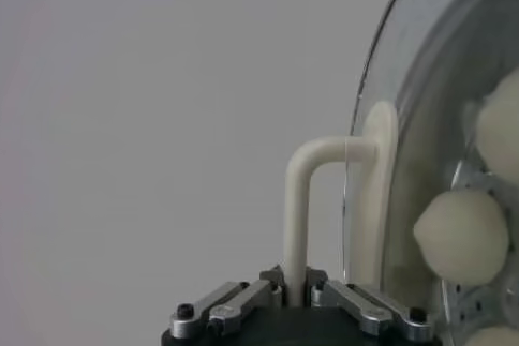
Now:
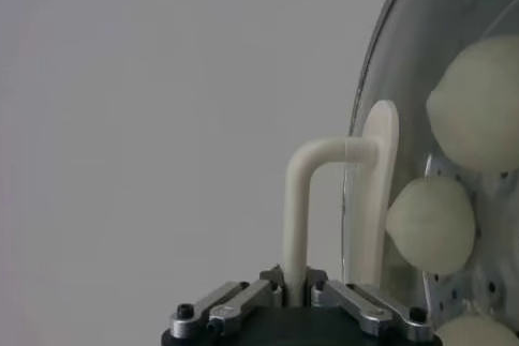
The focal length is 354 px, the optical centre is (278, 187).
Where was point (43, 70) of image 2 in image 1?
[74, 57]
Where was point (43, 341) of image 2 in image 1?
[49, 328]
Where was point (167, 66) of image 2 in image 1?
[198, 64]
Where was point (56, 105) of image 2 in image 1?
[83, 93]
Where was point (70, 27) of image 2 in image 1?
[104, 17]
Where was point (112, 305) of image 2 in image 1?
[121, 297]
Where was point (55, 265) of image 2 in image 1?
[67, 252]
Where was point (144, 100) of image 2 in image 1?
[171, 95]
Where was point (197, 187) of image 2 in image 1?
[217, 185]
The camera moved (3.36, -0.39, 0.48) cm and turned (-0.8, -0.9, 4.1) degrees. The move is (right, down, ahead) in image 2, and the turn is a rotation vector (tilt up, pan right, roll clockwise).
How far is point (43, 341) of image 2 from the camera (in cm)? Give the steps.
Same point in image 1: (49, 328)
Lens distortion: small
With the camera's turn undone = (49, 328) rotated by (0.8, 0.9, -4.1) degrees = (68, 337)
Disparity in x = 68 - 43 = 25 px
Pixels from centre = 68 - 278 = -210 px
Depth = (focal length · move right - pixels from centre · move ahead) / disparity = (354 · 3.36 - (-210) · 0.48) / 25 = (1189.44 - (-100.8)) / 25 = 1290.24 / 25 = 51.6 cm
